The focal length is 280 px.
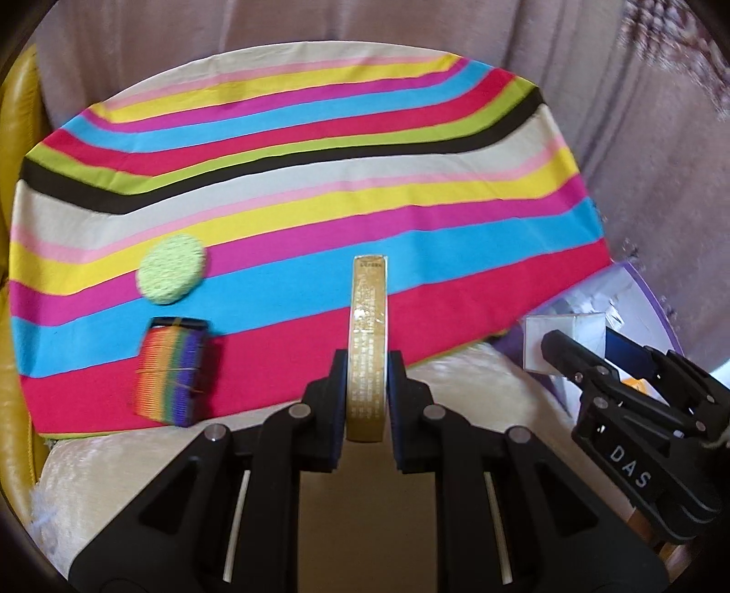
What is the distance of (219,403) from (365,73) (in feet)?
2.054

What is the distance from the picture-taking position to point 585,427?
6.3 centimetres

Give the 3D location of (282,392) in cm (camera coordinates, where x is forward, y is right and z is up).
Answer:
(18.5, -5.9, -6.8)

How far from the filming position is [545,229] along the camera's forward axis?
0.323 meters

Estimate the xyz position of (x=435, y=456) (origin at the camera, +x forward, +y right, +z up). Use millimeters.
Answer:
(64, 18, -42)

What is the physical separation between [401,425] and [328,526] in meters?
0.127

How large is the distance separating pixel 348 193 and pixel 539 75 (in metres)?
0.605

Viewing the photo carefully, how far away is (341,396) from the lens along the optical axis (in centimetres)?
8.9

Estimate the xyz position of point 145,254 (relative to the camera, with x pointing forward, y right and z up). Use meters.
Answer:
(0.242, -0.247, 0.045)

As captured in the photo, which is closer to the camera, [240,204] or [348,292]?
[348,292]

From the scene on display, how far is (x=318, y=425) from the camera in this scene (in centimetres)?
7.4

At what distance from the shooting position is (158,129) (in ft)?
1.140

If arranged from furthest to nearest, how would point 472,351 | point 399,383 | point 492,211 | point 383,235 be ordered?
1. point 492,211
2. point 383,235
3. point 472,351
4. point 399,383

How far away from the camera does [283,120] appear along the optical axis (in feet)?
1.380

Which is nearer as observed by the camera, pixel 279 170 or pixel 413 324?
pixel 413 324

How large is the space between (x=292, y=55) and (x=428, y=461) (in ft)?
2.134

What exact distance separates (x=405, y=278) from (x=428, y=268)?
2.7 centimetres

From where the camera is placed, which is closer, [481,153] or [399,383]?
[399,383]

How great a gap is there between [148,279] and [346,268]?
0.194 metres

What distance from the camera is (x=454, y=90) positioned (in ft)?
1.476

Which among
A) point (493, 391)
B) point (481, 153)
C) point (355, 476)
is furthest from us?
point (481, 153)

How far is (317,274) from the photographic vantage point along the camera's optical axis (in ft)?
0.806

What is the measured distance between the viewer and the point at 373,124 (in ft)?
1.432
